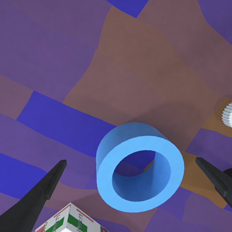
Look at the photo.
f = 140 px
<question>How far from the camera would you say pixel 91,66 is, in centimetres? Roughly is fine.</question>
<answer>18cm.</answer>
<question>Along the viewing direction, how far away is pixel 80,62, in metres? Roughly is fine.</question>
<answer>It's roughly 0.17m from the lens.</answer>
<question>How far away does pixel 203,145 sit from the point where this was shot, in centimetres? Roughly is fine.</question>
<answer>It's about 24cm away.</answer>
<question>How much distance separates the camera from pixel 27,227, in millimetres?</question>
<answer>Its depth is about 66mm.</answer>
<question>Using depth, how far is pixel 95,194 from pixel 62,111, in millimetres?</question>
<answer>147mm</answer>
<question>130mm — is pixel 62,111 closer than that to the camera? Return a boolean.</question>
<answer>False</answer>
